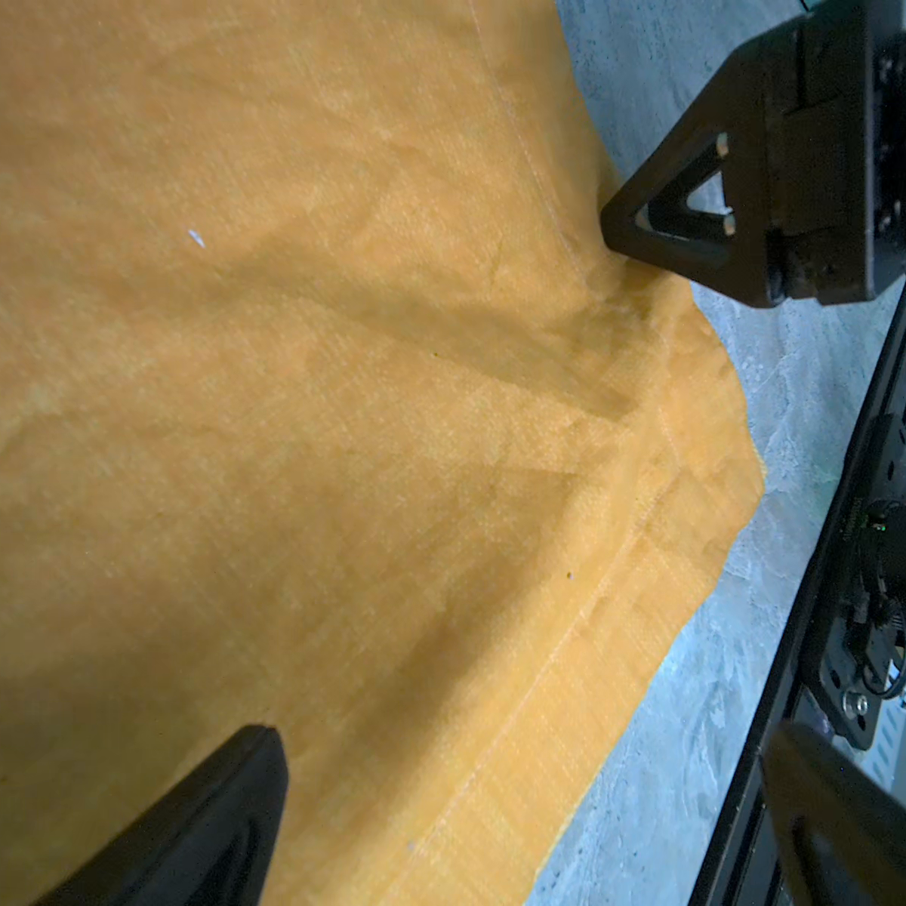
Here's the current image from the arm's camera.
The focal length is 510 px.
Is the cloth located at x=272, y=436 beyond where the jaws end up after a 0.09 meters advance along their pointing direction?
Nope
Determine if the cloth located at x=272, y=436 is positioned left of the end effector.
Yep
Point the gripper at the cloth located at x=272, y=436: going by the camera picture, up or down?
Up
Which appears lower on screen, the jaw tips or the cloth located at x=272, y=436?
The jaw tips
